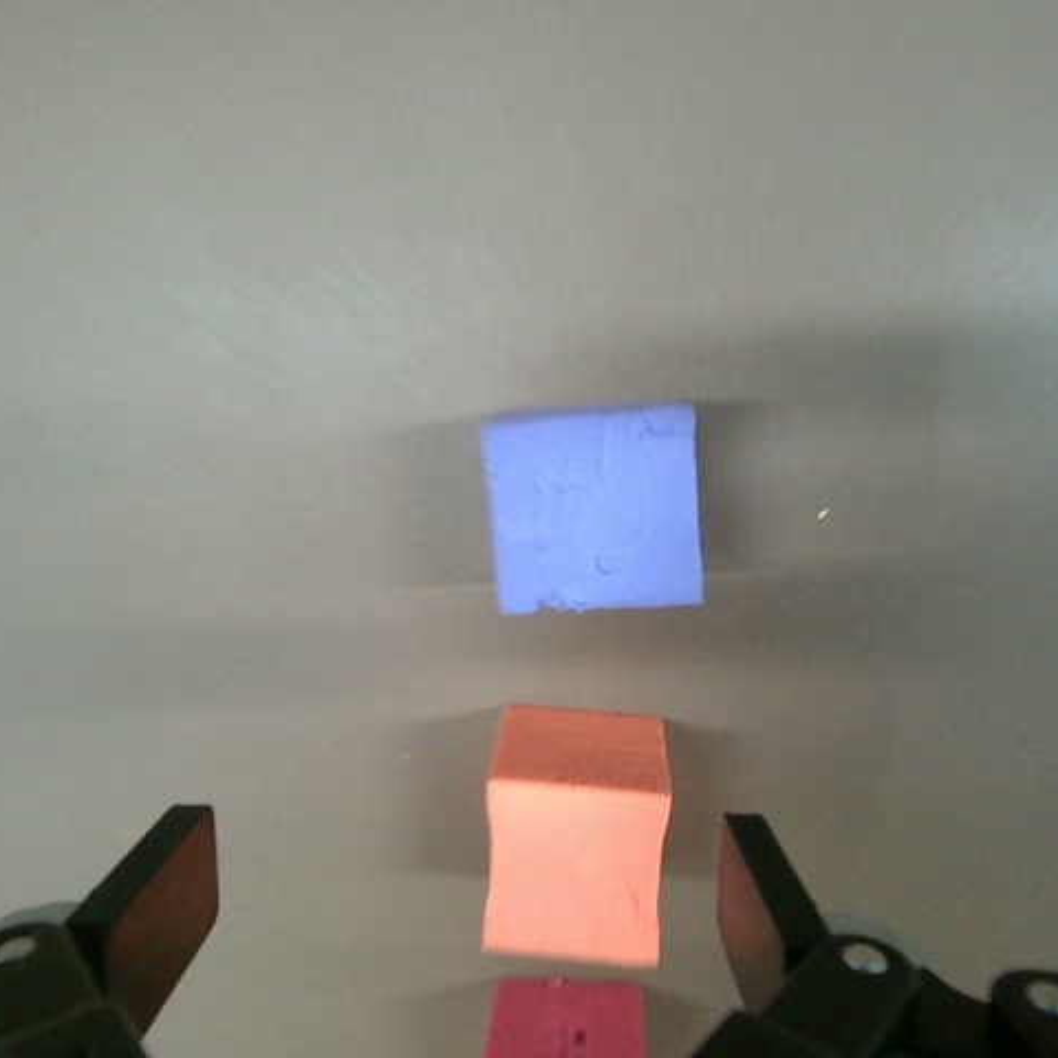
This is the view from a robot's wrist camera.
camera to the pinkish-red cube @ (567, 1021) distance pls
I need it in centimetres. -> About 33.1 cm
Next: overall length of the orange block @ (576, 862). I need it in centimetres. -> About 8.4 cm
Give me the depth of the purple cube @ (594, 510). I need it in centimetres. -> About 24.7 cm
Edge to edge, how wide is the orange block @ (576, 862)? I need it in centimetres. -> About 5.6 cm
